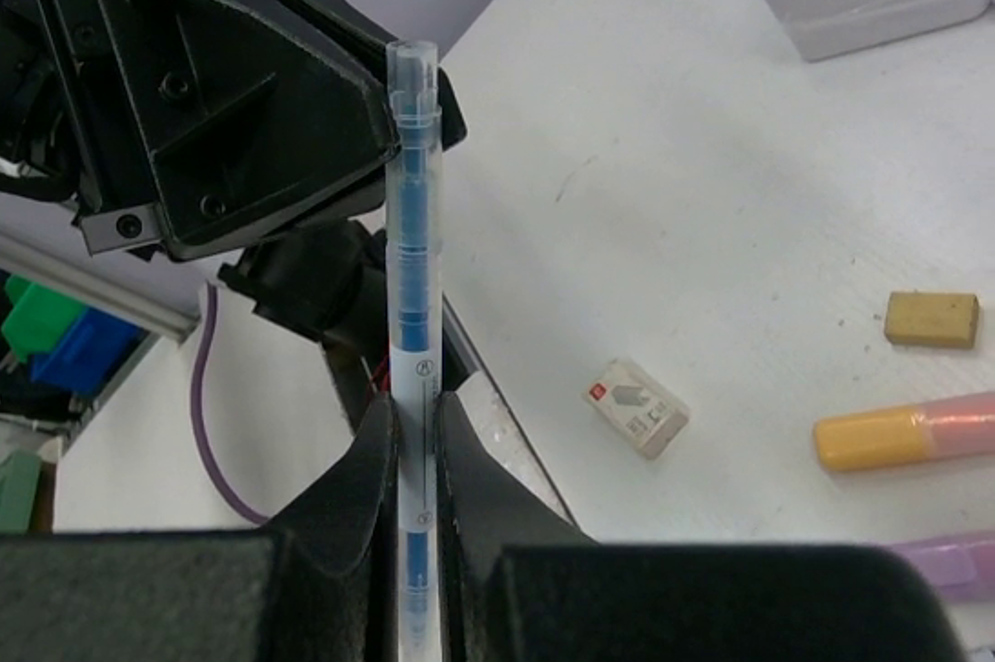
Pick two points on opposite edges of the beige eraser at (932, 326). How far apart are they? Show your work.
Physical size ≈ 2.5 cm
Endpoints: (931, 346), (934, 291)
Apparent size = sqrt((934 - 931)^2 + (346 - 291)^2) = 55 px
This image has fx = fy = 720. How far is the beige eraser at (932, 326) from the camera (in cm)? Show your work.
Distance = focal length * physical size / apparent size = 720 * 2.5 / 55 = 32.7 cm
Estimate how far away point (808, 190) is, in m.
0.389
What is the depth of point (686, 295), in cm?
41.6
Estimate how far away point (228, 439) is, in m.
0.689
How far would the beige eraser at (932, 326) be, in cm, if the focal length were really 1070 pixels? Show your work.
Distance = focal length * physical size / apparent size = 1070 * 2.5 / 55 = 48.6 cm
